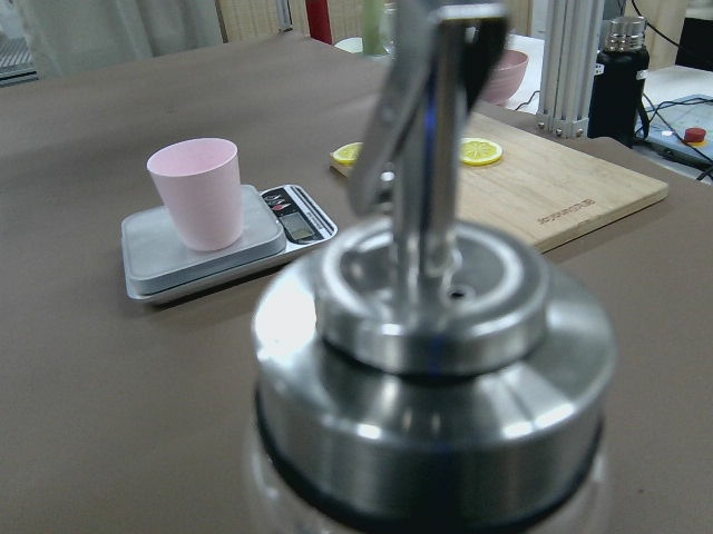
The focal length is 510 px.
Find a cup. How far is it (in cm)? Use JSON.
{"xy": [216, 225], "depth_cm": 45.3}
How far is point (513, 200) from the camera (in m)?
0.53
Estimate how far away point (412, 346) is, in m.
0.18
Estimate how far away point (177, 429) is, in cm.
35.5
